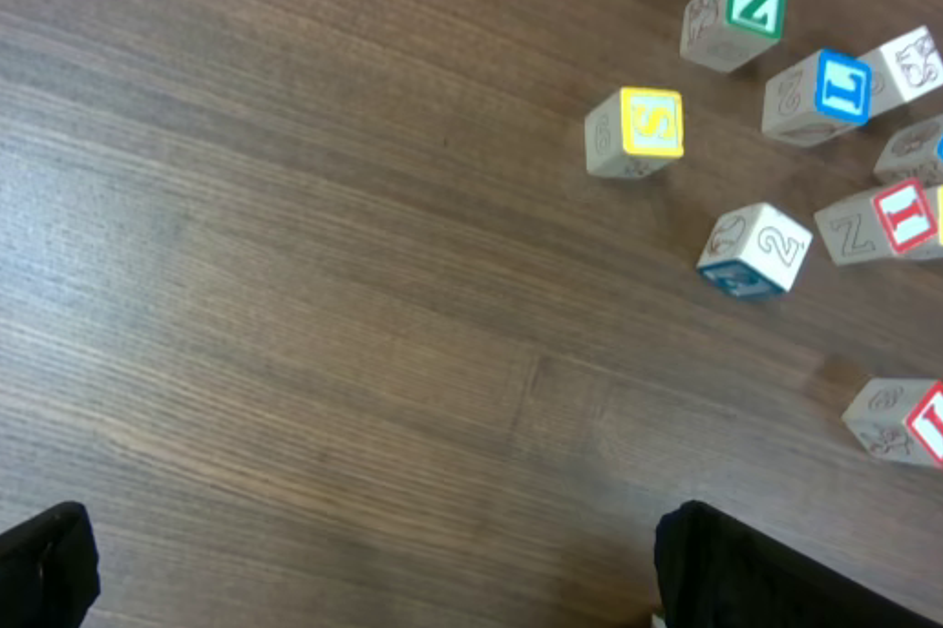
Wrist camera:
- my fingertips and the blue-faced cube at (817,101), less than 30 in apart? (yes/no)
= Yes.
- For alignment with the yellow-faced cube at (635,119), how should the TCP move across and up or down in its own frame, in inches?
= right by 4.1 / up by 1.6
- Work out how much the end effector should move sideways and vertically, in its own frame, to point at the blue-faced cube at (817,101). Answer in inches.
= right by 7.8 / up by 1.8
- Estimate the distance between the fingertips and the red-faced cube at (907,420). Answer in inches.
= 11.5
